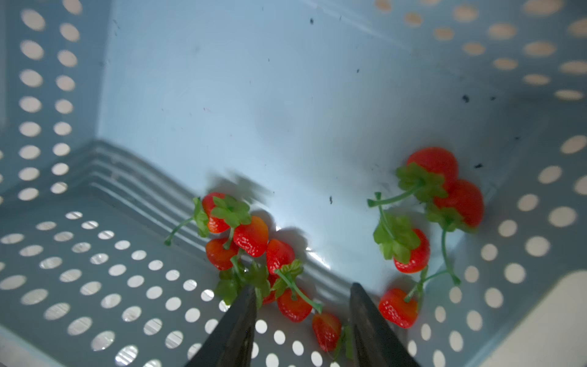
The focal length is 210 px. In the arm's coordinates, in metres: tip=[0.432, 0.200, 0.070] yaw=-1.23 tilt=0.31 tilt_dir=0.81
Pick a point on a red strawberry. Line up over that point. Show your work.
Red strawberry: at (327, 326)
Going straight down, the gripper lands at: (307, 242)
Error right in the image ~ 0.017 m
Error up in the image ~ -0.055 m
Image right, in the arm's axes = (cos(yaw), sin(yaw)) = (cos(-1.23), sin(-1.23)) = (0.334, -0.942)
Image up, in the arm's axes = (-sin(yaw), cos(yaw)) = (0.942, 0.334)
Move = error right * image right + error up * image up = 0.017 * (0.334, -0.942) + (-0.055) * (0.942, 0.334) = (-0.046, -0.034) m
Goal = tip + move = (0.432, 0.200) + (-0.046, -0.034) = (0.386, 0.166) m
Distance to move = sqrt((-0.046)**2 + (-0.034)**2) = 0.057 m
Lined up already (within 0.02 m)? 0.057 >= 0.02, so no
